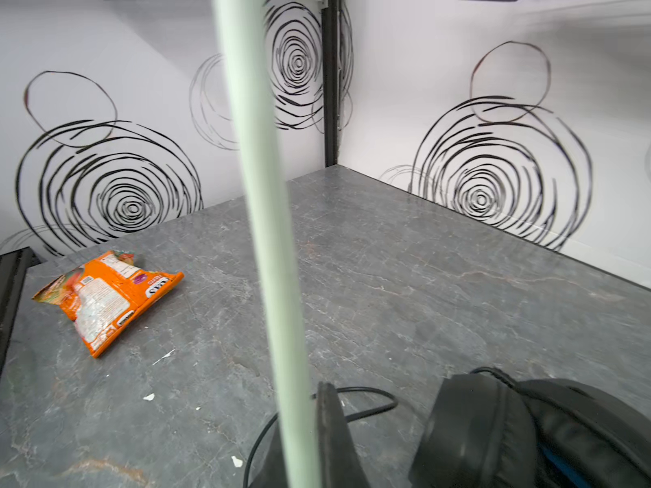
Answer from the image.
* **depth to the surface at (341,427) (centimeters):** 7
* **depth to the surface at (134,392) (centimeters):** 28
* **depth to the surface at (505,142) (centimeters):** 50
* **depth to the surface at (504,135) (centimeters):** 50
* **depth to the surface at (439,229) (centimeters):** 51
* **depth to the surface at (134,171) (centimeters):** 55
